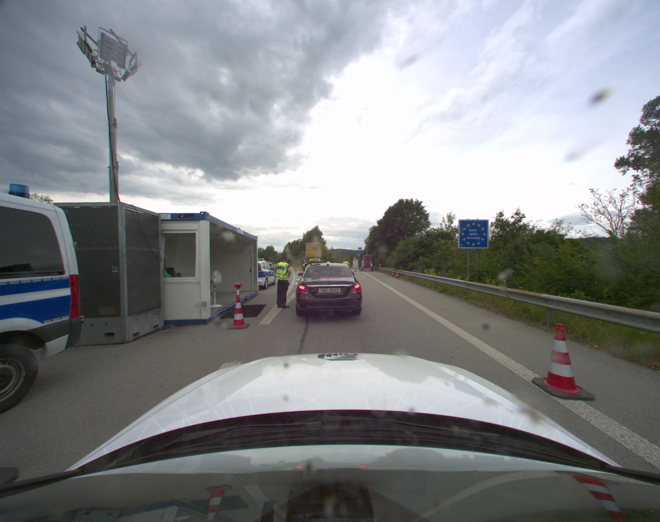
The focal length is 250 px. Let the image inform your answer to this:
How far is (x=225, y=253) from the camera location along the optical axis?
1199cm

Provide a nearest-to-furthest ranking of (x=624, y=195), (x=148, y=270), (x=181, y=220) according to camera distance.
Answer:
(x=148, y=270) < (x=181, y=220) < (x=624, y=195)

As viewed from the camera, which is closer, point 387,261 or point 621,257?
point 621,257

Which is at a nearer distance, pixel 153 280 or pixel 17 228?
pixel 17 228

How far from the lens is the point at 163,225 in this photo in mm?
6163

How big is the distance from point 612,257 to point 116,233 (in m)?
12.1

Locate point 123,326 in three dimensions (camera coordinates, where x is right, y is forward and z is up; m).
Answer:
(-4.05, 4.75, -1.27)

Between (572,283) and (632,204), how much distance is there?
3235mm

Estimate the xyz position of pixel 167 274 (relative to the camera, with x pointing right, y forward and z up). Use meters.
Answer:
(-4.34, 6.43, -0.40)

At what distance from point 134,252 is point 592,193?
14521mm

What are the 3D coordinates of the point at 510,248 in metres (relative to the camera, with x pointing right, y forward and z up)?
(8.52, 11.94, 0.54)

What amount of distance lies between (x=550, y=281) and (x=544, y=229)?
578cm

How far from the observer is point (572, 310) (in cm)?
497

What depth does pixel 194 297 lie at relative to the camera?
6210mm

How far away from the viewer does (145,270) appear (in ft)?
17.9

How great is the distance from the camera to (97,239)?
4749 mm

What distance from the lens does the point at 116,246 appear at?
481 centimetres

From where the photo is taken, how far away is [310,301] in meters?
6.16

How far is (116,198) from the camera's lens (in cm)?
530

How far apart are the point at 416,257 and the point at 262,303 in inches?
741

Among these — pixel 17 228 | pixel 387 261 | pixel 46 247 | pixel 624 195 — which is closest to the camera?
pixel 17 228

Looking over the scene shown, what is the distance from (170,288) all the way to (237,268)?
19.6ft

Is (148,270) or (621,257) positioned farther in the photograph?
(621,257)
